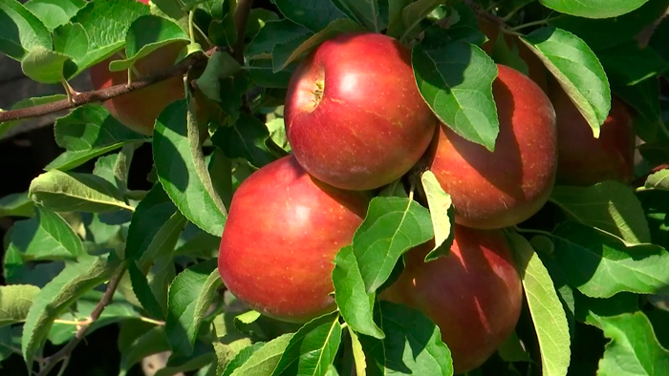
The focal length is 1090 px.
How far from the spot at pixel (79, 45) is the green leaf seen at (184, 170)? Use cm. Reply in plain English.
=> The real-world distance between the green leaf seen at (184, 170) and the spot at pixel (79, 45) is approximately 8.1 cm.
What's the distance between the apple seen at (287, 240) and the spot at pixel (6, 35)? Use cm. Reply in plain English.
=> The spot at pixel (6, 35) lies at a distance from the apple seen at (287, 240) of about 17.7 cm.
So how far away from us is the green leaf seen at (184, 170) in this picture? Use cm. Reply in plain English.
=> Relative to the camera, the green leaf seen at (184, 170) sits at a depth of 56.0 cm.
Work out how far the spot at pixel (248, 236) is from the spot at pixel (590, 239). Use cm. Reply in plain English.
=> The vector from the spot at pixel (248, 236) to the spot at pixel (590, 239) has a length of 17.6 cm.
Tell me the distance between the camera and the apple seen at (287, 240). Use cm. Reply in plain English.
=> The distance between the lens and the apple seen at (287, 240) is 52.7 cm.
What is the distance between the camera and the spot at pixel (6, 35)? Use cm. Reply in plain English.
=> The z-distance from the camera to the spot at pixel (6, 35) is 55.0 cm.
